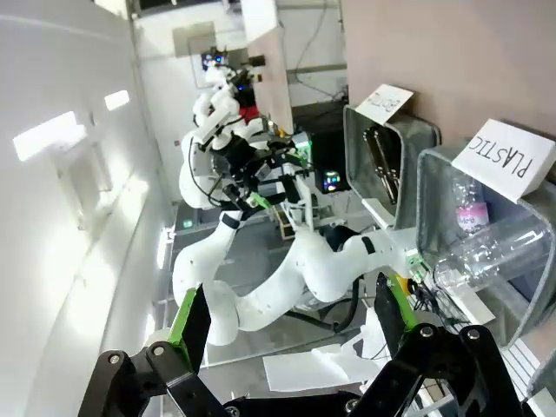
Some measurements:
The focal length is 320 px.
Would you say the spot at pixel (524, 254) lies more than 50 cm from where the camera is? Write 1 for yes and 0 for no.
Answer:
0
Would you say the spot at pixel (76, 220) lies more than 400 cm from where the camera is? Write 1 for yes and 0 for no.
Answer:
0
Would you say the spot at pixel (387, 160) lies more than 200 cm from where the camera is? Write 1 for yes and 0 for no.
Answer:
0
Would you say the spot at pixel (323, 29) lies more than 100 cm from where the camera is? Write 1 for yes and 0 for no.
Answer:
1
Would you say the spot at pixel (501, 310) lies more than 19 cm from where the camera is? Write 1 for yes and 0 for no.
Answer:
1
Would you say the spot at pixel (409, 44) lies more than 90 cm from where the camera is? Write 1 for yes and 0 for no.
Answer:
0
